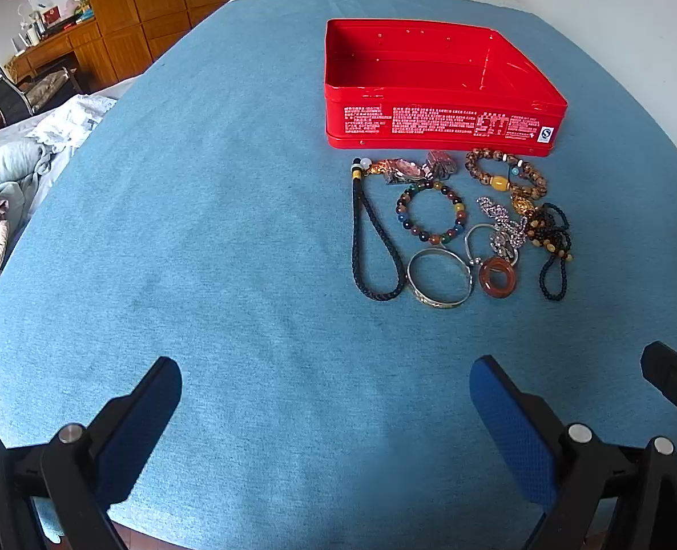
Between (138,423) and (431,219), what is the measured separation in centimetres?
23.0

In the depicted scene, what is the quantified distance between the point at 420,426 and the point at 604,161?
356 millimetres

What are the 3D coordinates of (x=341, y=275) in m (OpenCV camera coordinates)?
(0.002, 0.001, 0.228)

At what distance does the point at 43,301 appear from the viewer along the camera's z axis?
0.223m

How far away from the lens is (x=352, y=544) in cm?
14.0

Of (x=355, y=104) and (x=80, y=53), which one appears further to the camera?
(x=80, y=53)

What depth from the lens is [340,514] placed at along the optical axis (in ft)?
0.491

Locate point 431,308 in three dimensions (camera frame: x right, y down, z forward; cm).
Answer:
(5.7, 2.1, 21.2)

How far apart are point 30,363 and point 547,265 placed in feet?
1.323

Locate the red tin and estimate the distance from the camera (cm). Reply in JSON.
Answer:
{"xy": [444, 124], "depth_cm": 27.8}

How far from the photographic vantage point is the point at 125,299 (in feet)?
0.728

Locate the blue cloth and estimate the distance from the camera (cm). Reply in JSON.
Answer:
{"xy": [210, 261], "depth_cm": 23.7}

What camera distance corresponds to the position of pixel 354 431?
174 millimetres

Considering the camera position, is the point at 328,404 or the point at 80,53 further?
the point at 80,53

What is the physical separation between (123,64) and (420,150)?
267.4 cm

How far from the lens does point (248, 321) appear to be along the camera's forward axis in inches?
8.33

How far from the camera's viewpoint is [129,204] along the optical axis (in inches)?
10.93

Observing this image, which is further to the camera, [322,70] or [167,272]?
[322,70]

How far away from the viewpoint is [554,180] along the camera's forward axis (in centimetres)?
27.9
